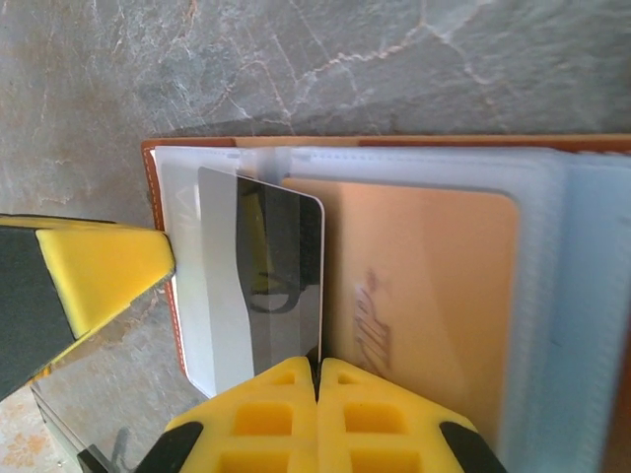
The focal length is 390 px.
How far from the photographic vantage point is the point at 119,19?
0.440 feet

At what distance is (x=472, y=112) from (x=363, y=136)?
0.96 inches

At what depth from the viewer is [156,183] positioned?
0.463 feet

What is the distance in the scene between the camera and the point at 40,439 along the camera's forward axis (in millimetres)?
595

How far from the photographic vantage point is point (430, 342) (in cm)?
7.2

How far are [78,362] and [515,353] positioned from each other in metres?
0.38

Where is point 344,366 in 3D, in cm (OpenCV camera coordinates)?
(0.6, 2.9, 8.5)

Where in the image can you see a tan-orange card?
[424,296]

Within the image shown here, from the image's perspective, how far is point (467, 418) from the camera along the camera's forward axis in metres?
0.07

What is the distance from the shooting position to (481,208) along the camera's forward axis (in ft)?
0.20

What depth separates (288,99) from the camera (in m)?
0.10

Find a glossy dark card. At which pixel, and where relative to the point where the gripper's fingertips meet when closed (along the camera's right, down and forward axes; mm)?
(271,286), offset (-13, -21, 8)

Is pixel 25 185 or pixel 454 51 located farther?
pixel 25 185

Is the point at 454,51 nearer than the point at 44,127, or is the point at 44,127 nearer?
the point at 454,51

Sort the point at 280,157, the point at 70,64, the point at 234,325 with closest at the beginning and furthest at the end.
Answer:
the point at 280,157 → the point at 234,325 → the point at 70,64

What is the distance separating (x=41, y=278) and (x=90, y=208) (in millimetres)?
102

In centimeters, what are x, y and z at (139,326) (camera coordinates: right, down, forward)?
(-10.0, 5.2, 21.2)

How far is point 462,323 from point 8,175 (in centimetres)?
35.5

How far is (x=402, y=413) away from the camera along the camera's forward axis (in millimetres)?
68
